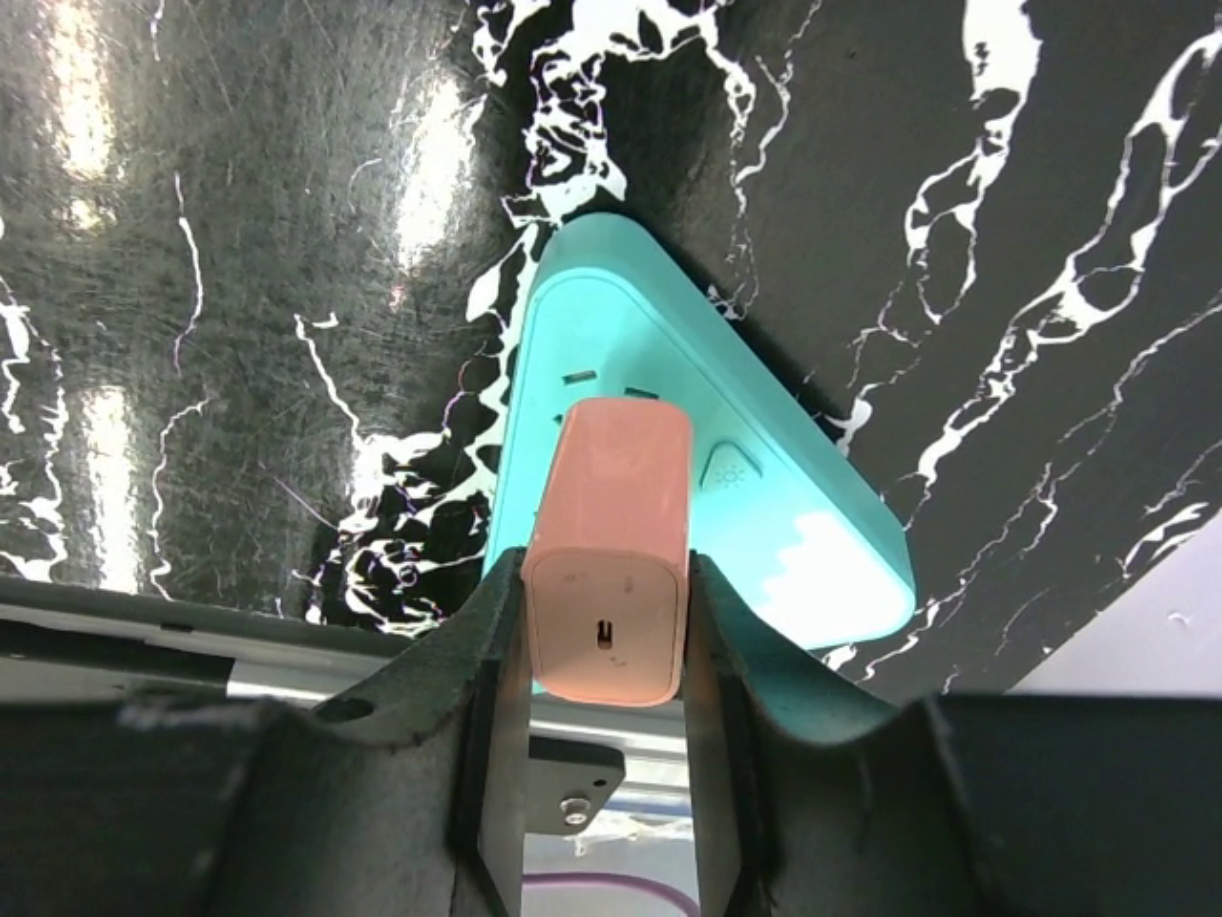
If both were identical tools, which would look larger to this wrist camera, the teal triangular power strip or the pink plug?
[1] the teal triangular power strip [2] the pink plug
[2]

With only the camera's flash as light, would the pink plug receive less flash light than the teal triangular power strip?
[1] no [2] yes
[1]

